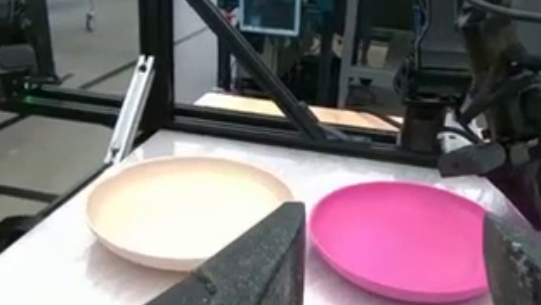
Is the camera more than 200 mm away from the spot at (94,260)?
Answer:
Yes
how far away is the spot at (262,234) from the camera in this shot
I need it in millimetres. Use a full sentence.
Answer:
In camera coordinates, the spot at (262,234) has a depth of 91 mm.
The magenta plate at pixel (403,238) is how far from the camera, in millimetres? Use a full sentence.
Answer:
The depth of the magenta plate at pixel (403,238) is 535 mm.
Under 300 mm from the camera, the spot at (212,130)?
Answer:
No
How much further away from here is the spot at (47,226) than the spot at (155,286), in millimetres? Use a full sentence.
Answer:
Measured from the camera, the spot at (47,226) sits behind the spot at (155,286) by 72 mm.
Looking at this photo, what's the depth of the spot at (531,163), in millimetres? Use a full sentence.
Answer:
The z-distance from the camera to the spot at (531,163) is 497 mm.
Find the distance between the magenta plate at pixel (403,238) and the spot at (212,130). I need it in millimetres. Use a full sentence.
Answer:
In the real scene, the magenta plate at pixel (403,238) and the spot at (212,130) are separated by 315 mm, point to point.
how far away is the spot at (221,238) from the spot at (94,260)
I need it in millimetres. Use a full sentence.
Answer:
The distance separating the spot at (94,260) and the spot at (221,238) is roughly 108 mm.
